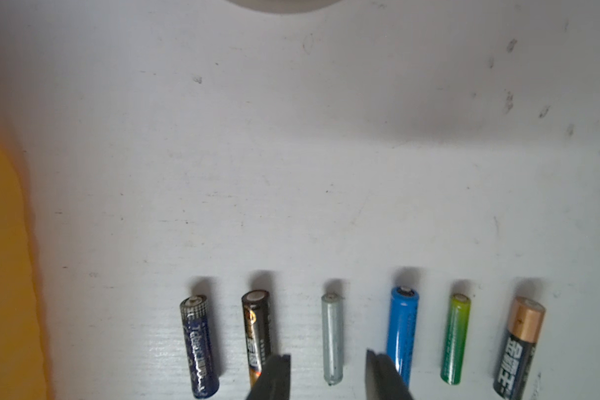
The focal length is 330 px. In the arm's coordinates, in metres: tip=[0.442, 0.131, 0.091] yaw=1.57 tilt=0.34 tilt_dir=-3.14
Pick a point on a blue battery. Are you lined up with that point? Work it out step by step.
Blue battery: at (404, 298)
Spot straight below the gripper: (325, 267)
Error right in the picture ≈ 0.039 m
Error up in the picture ≈ -0.011 m
Picture right, in the arm's axes = (cos(yaw), sin(yaw)) = (cos(1.57), sin(1.57)) = (0.001, 1.000)
Picture up, in the arm's axes = (-sin(yaw), cos(yaw)) = (-1.000, 0.001)
Move = error right × picture right + error up × picture up = 0.039 × (0.001, 1.000) + (-0.011) × (-1.000, 0.001) = (0.011, 0.039) m
Target = tip + move = (0.442, 0.131) + (0.011, 0.039) = (0.453, 0.170) m
Distance to move = √(0.011² + 0.039²) = 0.041 m
Lined up (within 0.02 m)? 0.041 ≥ 0.02, so no
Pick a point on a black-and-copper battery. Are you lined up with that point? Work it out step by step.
Black-and-copper battery: at (526, 315)
Spot straight below the gripper: (325, 267)
Error right in the picture ≈ 0.100 m
Error up in the picture ≈ -0.019 m
Picture right, in the arm's axes = (cos(yaw), sin(yaw)) = (cos(1.57), sin(1.57)) = (0.001, 1.000)
Picture up, in the arm's axes = (-sin(yaw), cos(yaw)) = (-1.000, 0.001)
Move = error right × picture right + error up × picture up = 0.100 × (0.001, 1.000) + (-0.019) × (-1.000, 0.001) = (0.019, 0.100) m
Target = tip + move = (0.442, 0.131) + (0.019, 0.100) = (0.461, 0.231) m
Distance to move = √(0.019² + 0.100²) = 0.102 m
Lined up (within 0.02 m)? 0.102 ≥ 0.02, so no
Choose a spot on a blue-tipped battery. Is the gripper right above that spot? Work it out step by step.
Blue-tipped battery: at (193, 309)
Spot straight below the gripper: (325, 267)
Error right in the picture ≈ -0.065 m
Error up in the picture ≈ -0.015 m
Picture right, in the arm's axes = (cos(yaw), sin(yaw)) = (cos(1.57), sin(1.57)) = (0.001, 1.000)
Picture up, in the arm's axes = (-sin(yaw), cos(yaw)) = (-1.000, 0.001)
Move = error right × picture right + error up × picture up = -0.065 × (0.001, 1.000) + (-0.015) × (-1.000, 0.001) = (0.015, -0.065) m
Target = tip + move = (0.442, 0.131) + (0.015, -0.065) = (0.457, 0.066) m
Distance to move = √(0.015² + (-0.065)²) = 0.067 m
Lined up (within 0.02 m)? 0.067 ≥ 0.02, so no
